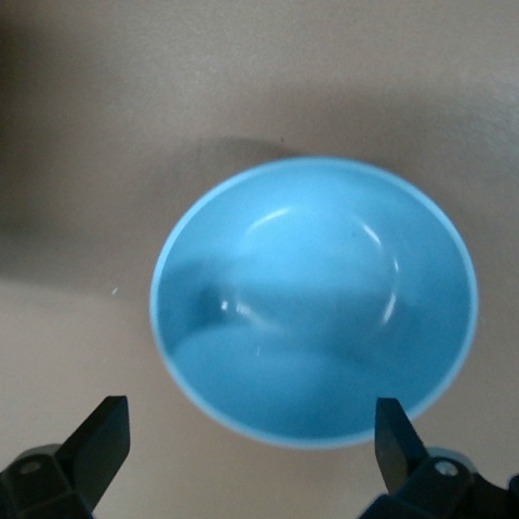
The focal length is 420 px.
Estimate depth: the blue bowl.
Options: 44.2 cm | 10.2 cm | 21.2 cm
21.2 cm
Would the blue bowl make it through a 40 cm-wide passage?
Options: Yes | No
Yes
